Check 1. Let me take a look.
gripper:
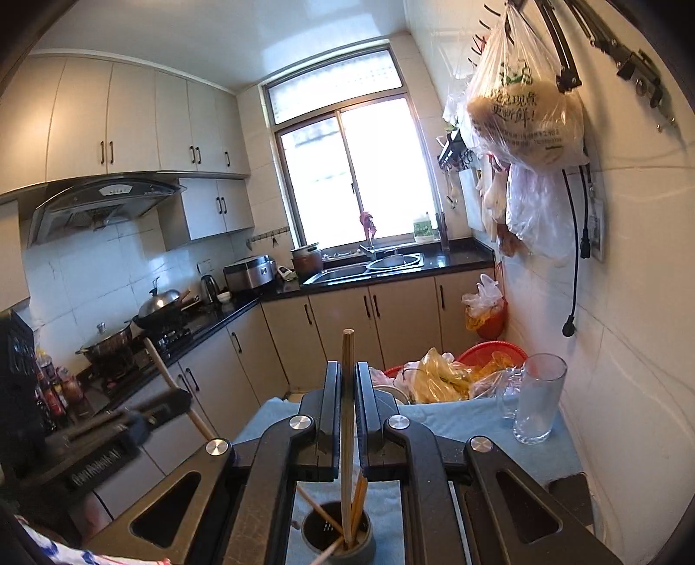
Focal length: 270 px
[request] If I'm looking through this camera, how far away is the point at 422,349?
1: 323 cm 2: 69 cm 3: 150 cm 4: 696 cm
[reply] 3: 150 cm
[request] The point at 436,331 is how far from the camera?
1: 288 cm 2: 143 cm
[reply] 2: 143 cm
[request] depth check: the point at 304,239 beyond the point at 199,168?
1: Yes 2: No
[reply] 1: Yes
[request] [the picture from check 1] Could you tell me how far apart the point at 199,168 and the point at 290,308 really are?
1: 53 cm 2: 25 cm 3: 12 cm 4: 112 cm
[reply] 4: 112 cm
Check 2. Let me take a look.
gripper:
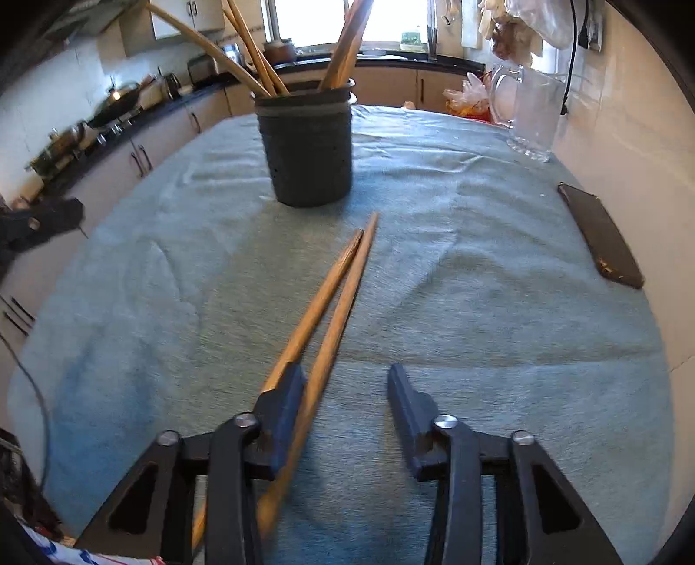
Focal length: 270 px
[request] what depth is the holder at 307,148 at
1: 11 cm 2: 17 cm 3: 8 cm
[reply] 2: 17 cm
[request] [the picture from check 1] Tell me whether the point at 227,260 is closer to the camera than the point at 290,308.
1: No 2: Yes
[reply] 1: No
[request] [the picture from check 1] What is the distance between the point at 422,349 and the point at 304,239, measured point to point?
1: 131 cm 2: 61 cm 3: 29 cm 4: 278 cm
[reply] 1: 131 cm
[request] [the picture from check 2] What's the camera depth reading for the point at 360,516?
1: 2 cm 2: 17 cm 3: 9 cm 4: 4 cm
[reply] 3: 9 cm
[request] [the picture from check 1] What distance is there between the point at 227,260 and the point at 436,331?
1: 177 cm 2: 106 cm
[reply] 1: 177 cm
